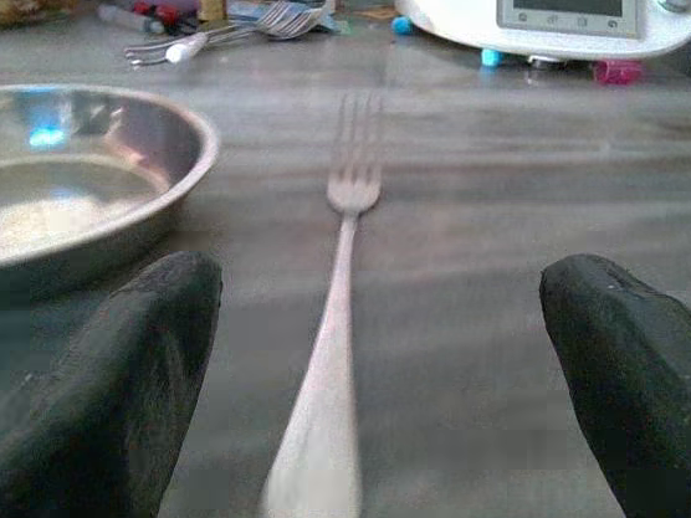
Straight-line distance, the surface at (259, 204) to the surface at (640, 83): 34.2 centimeters.
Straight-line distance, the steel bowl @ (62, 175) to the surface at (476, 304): 16.0 centimeters.
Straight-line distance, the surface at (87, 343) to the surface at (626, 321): 7.4 centimeters.
